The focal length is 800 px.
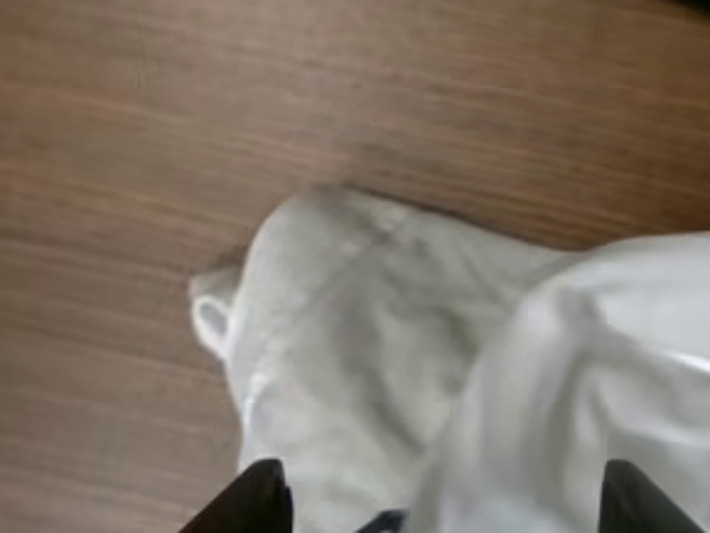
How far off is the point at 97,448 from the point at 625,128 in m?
0.173

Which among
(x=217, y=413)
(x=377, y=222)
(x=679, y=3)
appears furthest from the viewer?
(x=217, y=413)

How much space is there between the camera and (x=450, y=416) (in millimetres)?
193

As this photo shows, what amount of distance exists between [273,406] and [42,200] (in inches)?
3.57

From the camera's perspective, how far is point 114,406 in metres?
0.239

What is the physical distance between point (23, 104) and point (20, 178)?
0.021 meters

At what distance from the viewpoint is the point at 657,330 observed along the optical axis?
179mm

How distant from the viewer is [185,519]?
239mm

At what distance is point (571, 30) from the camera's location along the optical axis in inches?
7.24

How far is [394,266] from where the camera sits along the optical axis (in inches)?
7.96

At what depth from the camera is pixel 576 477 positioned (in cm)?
18.0

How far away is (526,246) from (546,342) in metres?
0.025

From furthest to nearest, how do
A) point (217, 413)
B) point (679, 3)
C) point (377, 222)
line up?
point (217, 413), point (377, 222), point (679, 3)

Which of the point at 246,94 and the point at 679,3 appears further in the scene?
the point at 246,94

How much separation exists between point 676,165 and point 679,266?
2.5 cm

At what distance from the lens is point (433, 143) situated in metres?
0.198

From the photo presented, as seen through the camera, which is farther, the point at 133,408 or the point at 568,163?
the point at 133,408

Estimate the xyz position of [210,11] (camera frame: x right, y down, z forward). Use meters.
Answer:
(-0.037, -0.067, 0.209)

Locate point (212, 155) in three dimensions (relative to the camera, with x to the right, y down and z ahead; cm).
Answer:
(-3.7, -3.0, 21.6)

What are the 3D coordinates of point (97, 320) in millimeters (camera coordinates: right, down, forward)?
(-71, 15, 235)

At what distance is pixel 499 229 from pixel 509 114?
0.029 meters

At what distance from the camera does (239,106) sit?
211mm
